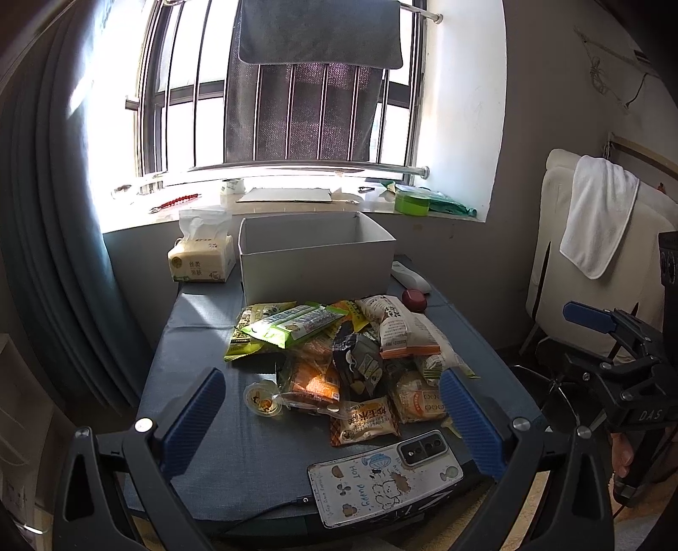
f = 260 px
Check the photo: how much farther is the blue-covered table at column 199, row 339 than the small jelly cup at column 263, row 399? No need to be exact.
4 inches
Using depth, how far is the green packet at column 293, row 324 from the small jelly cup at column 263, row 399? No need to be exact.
4 inches
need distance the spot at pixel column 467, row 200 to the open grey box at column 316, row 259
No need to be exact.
28 inches
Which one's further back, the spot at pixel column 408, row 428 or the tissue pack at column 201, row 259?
the tissue pack at column 201, row 259
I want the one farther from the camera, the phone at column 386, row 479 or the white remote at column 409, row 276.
the white remote
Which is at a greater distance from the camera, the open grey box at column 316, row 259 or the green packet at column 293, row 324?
the open grey box
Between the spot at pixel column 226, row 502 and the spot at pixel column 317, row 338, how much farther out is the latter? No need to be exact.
6 inches
